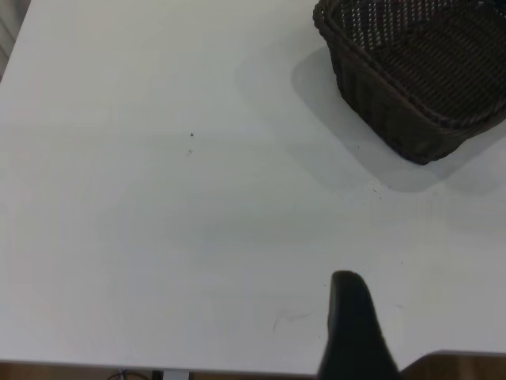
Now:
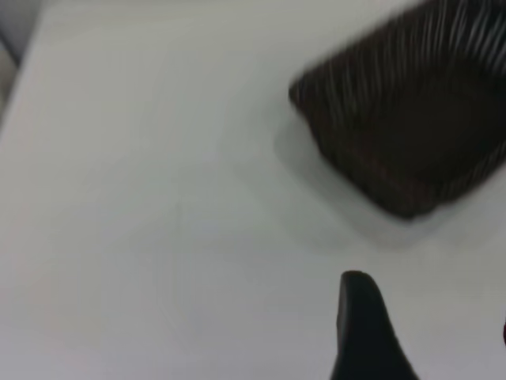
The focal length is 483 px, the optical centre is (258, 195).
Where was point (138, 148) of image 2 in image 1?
[152, 73]
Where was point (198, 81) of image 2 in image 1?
[217, 12]
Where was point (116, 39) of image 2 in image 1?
out of view
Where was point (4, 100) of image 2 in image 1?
[18, 20]
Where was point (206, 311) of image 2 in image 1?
[213, 235]
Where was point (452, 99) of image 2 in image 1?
[477, 47]
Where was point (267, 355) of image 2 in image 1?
[271, 281]
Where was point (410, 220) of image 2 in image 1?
[424, 162]
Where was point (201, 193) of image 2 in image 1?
[213, 122]
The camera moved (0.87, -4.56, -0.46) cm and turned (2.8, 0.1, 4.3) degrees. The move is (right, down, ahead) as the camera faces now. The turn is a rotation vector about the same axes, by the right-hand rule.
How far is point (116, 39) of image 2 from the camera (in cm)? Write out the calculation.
Same point in image 1: out of view, so can't triangulate
Depth ≈ 63.4 cm
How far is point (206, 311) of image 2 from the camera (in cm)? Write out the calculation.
Same point in image 1: (213, 235)
Lens distortion: small
Corrected for the turn = (213, 235) rotated by (-2.8, -0.1, -4.3) degrees = (216, 262)
Shift in y = 262 - 311 = -49 px
Pixels from centre = 262 - 195 = 67 px
Depth = (focal length * move down - pixels from centre * move ahead) / shift = (483 * (-4.56) - 67 * (-0.46)) / (-49) = (-2202.48 - (-30.82)) / (-49) = -2171.66 / (-49) = 44.3 cm
